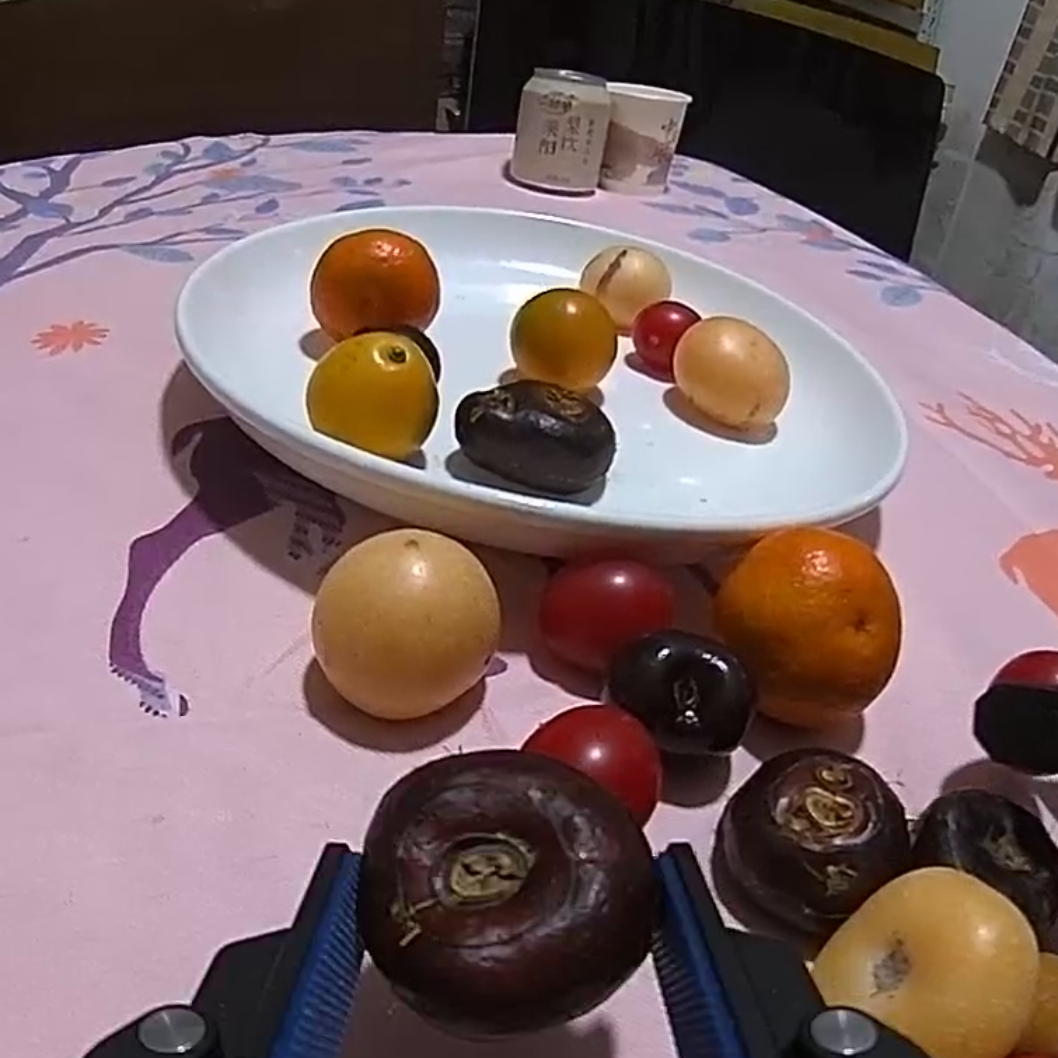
If the pale fruit located at (404, 610) is tapped gently on its left side as the camera sees it, so it shifts a bit, are the orange located at (809, 610) and the pale fruit located at (404, 610) further apart or closer together afterwards?
(A) further apart (B) closer together
Answer: B
To give the pale fruit located at (404, 610) more sideways clearance from the orange located at (809, 610), which way should the pale fruit located at (404, 610) be slid in the image, left or right?
(A) right (B) left
Answer: B
